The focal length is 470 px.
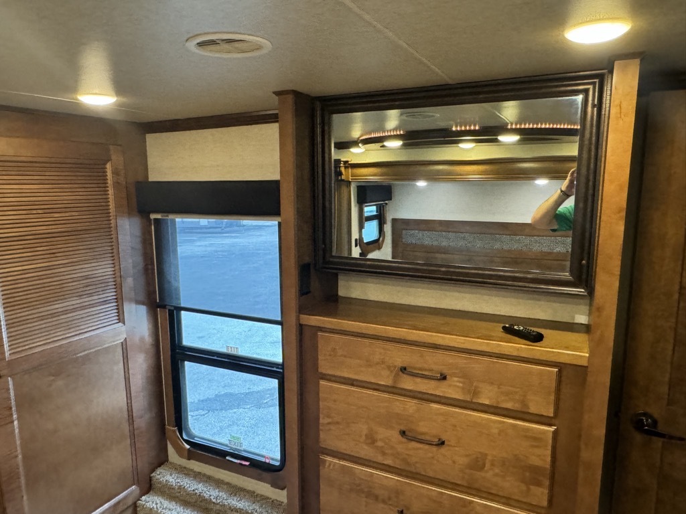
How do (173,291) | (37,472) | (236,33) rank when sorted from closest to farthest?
1. (236,33)
2. (37,472)
3. (173,291)

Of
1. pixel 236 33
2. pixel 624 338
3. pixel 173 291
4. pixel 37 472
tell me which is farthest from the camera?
pixel 173 291

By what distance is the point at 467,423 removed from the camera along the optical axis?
1.53 metres

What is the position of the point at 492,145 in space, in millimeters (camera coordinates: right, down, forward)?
(494, -368, 1560)

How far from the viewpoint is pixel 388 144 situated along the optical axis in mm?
1716

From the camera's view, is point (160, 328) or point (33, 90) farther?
point (160, 328)

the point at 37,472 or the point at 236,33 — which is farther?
the point at 37,472

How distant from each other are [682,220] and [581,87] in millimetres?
488

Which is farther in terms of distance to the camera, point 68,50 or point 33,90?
point 33,90

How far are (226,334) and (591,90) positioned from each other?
5.96 ft

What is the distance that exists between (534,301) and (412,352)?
1.60ft

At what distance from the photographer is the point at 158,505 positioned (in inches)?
91.1

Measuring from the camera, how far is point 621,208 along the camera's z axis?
1.27m

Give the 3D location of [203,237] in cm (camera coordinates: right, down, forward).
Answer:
(-68, -10, 231)

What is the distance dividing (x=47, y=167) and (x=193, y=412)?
1.38m

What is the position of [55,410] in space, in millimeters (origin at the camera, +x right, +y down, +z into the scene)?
(-1207, 645, 1984)

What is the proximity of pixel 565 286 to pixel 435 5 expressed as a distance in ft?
3.13

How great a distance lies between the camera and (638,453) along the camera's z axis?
152cm

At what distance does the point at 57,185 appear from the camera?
1.96 m

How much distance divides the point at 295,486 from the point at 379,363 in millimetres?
651

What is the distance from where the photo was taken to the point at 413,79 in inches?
57.3

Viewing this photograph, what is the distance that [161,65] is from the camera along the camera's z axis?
1245 millimetres

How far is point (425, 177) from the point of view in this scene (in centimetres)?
167
